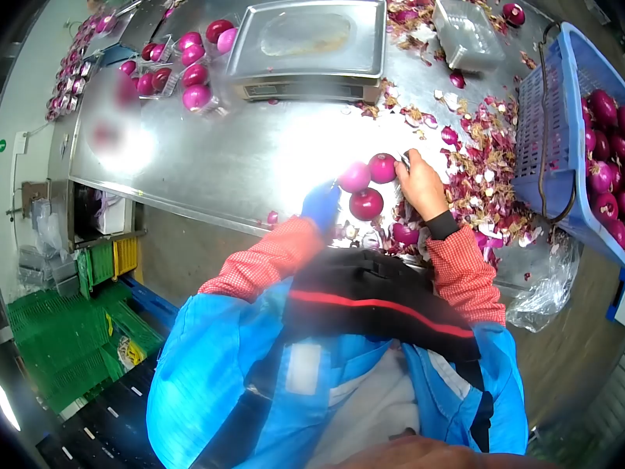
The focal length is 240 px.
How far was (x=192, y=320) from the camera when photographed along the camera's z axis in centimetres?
24.5

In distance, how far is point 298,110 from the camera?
1.680 ft

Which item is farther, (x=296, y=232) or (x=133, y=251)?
(x=133, y=251)

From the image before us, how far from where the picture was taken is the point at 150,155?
63.2 cm

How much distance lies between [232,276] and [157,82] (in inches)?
25.54

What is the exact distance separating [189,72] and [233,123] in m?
0.21

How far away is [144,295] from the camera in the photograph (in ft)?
5.18

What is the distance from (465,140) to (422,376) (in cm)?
49.9

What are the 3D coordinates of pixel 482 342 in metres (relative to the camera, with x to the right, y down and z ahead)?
(0.209, 0.135, 0.219)

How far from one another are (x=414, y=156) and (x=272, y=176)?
0.33m

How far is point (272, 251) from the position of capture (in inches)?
15.73

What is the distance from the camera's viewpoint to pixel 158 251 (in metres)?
1.61

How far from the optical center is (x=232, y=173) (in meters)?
0.57

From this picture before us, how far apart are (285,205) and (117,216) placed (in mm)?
1593

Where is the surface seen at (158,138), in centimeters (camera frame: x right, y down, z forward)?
(-50.2, -30.8, 61.8)

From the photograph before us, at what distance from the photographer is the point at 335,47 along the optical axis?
1.197ft

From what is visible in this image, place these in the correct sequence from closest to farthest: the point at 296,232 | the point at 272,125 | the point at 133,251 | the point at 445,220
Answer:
the point at 445,220 → the point at 296,232 → the point at 272,125 → the point at 133,251

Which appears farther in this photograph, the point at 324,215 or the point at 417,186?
the point at 324,215

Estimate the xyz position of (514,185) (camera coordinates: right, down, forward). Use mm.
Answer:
(449, -110, 385)

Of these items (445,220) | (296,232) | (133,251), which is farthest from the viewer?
(133,251)

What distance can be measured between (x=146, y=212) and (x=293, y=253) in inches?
71.47

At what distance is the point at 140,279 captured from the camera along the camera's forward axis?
1696 mm
